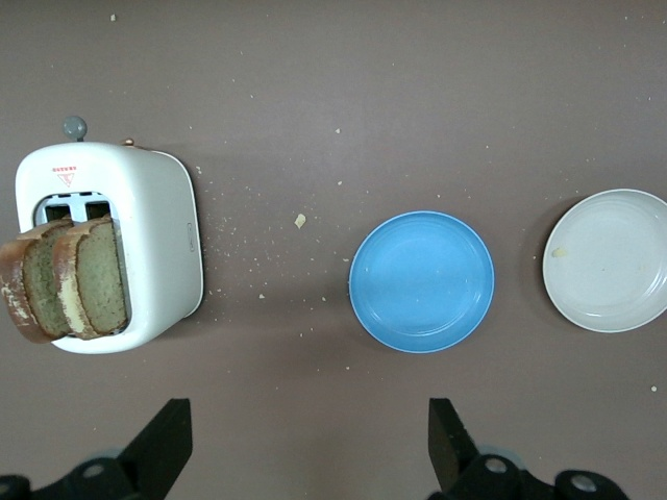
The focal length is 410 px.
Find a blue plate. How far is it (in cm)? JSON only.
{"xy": [422, 268], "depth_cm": 57.1}
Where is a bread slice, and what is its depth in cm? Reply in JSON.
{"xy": [26, 265], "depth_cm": 34.8}
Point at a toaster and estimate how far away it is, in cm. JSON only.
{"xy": [84, 181], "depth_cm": 40.2}
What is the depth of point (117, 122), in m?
0.551
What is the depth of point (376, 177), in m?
0.560
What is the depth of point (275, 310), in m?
0.587
